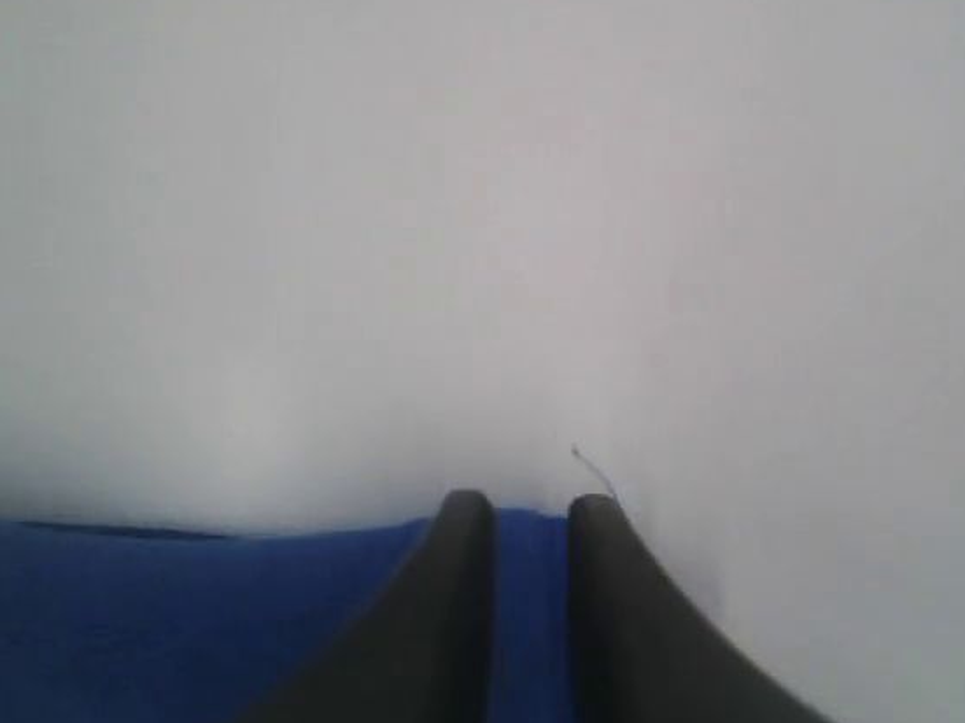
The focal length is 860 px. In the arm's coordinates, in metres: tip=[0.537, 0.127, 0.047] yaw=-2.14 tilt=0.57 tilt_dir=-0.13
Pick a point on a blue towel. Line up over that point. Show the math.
Blue towel: at (118, 646)
Where the gripper would land: (577, 537)
Gap right in the picture ≈ -0.084 m
Gap up in the picture ≈ -0.021 m
Picture right, in the arm's axes = (cos(yaw), sin(yaw)) = (cos(-2.14), sin(-2.14)) = (-0.539, -0.842)
Picture up, in the arm's axes = (-sin(yaw), cos(yaw)) = (0.842, -0.539)
Move = gap right × picture right + gap up × picture up = -0.084 × (-0.539, -0.842) + (-0.021) × (0.842, -0.539) = (0.028, 0.082) m
Target = tip + move = (0.537, 0.127) + (0.028, 0.082) = (0.565, 0.209) m
Distance to move = √(0.028² + 0.082²) = 0.087 m
Already lined up (within 0.02 m)? 0.087 ≥ 0.02, so no
